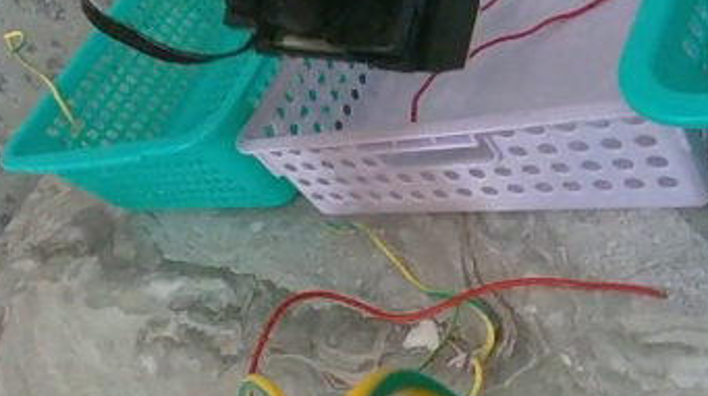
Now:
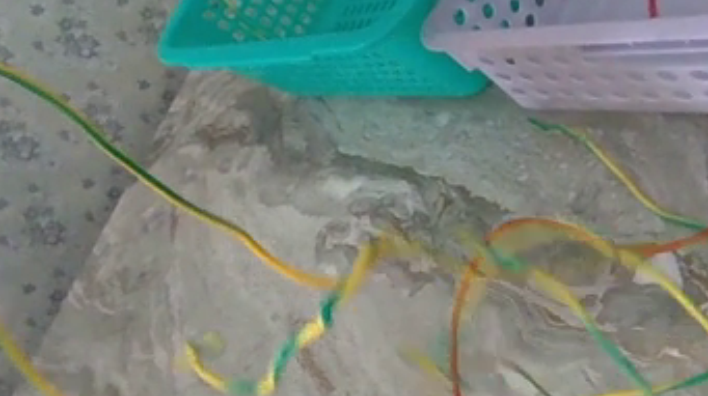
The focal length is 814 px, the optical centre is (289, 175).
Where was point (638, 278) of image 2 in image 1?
[407, 343]
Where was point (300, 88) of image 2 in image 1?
[133, 202]
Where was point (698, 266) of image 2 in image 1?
[452, 329]
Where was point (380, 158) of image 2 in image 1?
[201, 261]
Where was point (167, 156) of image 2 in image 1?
out of view
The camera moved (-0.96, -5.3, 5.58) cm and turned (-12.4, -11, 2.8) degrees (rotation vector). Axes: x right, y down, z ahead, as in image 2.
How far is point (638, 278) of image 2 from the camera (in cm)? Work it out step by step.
In image 1: (407, 343)
Lens distortion: small
Corrected for the turn = (407, 343) rotated by (12.4, 11, -2.8) degrees = (574, 158)
Parallax in y = 158 - 278 = -120 px
Pixels from centre = 158 - 175 = -17 px
Depth = (focal length * move down - pixels from centre * move ahead) / parallax = (814 * (-5.3) - (-17) * 5.58) / (-120) = (-4314.2 - (-94.86)) / (-120) = -4219.34 / (-120) = 35.2 cm
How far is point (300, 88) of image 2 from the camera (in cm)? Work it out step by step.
In image 1: (133, 202)
Lens distortion: small
Corrected for the turn = (133, 202) rotated by (12.4, 11, -2.8) degrees = (288, 29)
Parallax in y = 29 - 88 = -59 px
Pixels from centre = 29 - 175 = -146 px
Depth = (focal length * move down - pixels from centre * move ahead) / parallax = (814 * (-5.3) - (-146) * 5.58) / (-59) = (-4314.2 - (-814.68)) / (-59) = -3499.52 / (-59) = 59.3 cm
